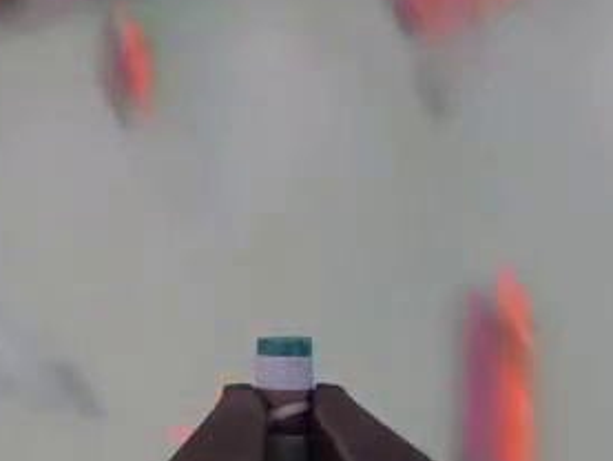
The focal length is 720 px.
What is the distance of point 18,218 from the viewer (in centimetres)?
40.0

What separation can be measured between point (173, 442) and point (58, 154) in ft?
0.698

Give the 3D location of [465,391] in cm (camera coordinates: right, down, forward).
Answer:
(6.6, 6.7, 30.4)

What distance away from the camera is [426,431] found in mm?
294

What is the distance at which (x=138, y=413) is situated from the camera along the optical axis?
1.026 feet

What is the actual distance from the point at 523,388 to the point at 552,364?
0.017m

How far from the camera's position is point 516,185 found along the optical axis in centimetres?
37.1

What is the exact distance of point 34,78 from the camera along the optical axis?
48.6 centimetres

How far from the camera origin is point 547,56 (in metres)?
0.427

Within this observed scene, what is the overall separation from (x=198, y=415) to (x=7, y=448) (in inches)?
3.55

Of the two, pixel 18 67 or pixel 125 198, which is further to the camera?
pixel 18 67

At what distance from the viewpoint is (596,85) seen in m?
0.406

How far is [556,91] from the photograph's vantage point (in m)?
0.408

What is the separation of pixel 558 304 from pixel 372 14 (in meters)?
0.234

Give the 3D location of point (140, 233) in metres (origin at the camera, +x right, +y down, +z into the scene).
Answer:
(-0.090, 0.002, 0.381)

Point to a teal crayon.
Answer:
(279, 357)

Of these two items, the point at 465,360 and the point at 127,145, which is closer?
the point at 465,360

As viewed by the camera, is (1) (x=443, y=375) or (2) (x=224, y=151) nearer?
(1) (x=443, y=375)
